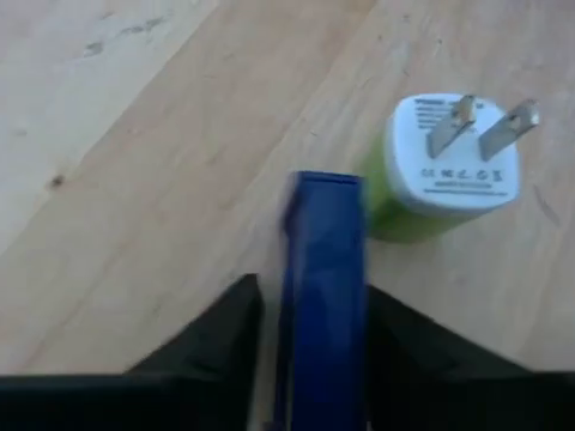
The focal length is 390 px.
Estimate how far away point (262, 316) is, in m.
0.10
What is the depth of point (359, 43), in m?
0.12
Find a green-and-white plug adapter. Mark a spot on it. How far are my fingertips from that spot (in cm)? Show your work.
Where the fingertips would meet: pixel (295, 287), depth ≈ 11.0 cm
Green-and-white plug adapter: pixel (441, 168), depth ≈ 7.8 cm
Forward = object depth - fingertip depth = 7.8 - 11.0 = -3.2 cm
Right of the fingertips ≈ 2.7 cm
Down from the fingertips ≈ -2.9 cm
Total distance = sqrt(forward^2 + right^2 + down^2) = sqrt((-3.2)^2 + 2.7^2 + (-2.9)^2) = 5.1 cm
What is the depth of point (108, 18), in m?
0.11
